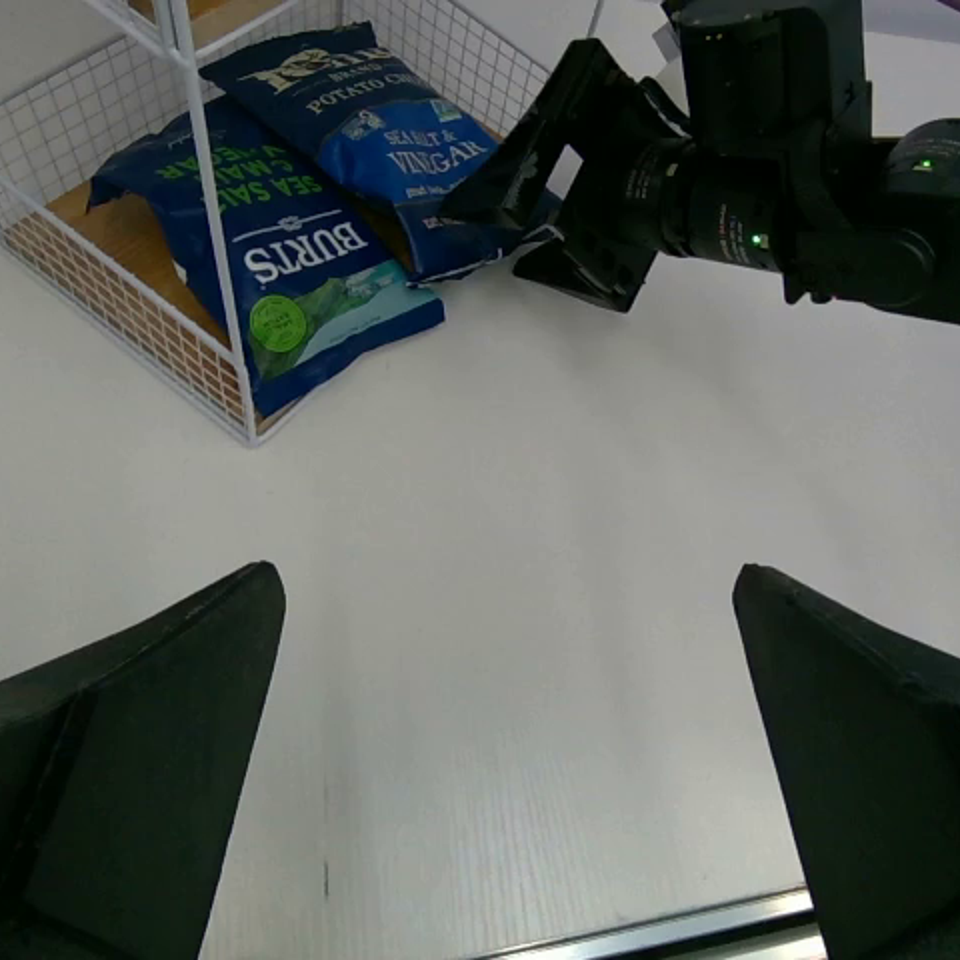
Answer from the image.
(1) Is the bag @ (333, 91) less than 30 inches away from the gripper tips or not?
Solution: Yep.
